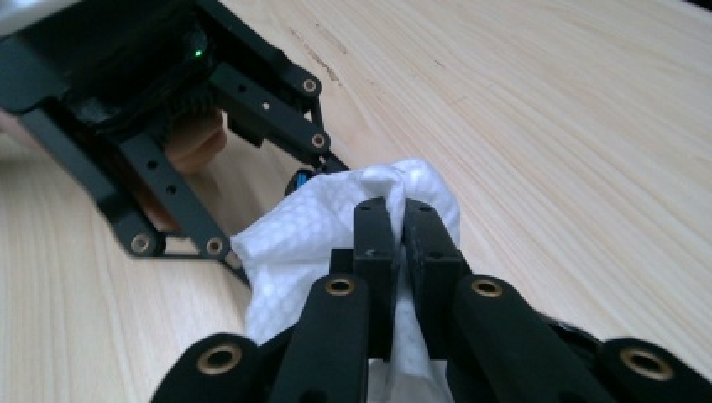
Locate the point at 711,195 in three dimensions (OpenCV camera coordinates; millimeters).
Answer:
(204, -3, 208)

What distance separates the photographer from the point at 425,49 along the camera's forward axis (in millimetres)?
304

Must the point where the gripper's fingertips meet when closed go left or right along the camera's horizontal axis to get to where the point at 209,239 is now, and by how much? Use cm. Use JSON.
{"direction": "left", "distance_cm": 6.0}

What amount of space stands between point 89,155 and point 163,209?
0.094ft

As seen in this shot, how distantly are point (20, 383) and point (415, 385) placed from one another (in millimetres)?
190

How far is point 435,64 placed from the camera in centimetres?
29.1

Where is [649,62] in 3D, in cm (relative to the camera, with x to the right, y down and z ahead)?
(23.0, -10.8, 28.4)

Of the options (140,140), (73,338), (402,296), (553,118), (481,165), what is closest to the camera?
(402,296)

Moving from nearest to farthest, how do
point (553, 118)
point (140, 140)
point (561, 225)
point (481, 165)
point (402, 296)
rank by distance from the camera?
point (402, 296)
point (140, 140)
point (561, 225)
point (481, 165)
point (553, 118)

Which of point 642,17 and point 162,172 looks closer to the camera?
point 162,172

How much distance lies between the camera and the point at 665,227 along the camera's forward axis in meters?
0.197

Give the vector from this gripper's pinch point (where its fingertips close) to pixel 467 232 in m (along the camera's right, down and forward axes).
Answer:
(0.052, 0.011, 0.087)

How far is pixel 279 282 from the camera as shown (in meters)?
0.092

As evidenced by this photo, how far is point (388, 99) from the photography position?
0.267 metres

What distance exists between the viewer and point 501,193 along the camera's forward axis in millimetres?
214

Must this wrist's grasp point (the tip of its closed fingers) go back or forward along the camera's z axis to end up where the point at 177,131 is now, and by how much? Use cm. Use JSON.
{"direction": "forward", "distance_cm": 4.3}

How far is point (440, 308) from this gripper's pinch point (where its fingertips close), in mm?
43

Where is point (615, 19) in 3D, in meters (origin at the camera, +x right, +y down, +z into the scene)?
(0.232, -0.162, 0.323)

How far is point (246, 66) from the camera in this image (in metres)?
0.147

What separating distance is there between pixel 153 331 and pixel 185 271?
32 mm

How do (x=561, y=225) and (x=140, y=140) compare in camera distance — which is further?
(x=561, y=225)

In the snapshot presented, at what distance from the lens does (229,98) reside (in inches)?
5.41

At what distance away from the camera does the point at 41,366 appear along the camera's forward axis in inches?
6.49

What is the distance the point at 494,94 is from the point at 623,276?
14.7 cm

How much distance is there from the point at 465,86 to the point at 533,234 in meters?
0.130

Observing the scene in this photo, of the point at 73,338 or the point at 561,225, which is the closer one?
the point at 73,338

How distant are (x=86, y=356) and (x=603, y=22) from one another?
1.450 feet
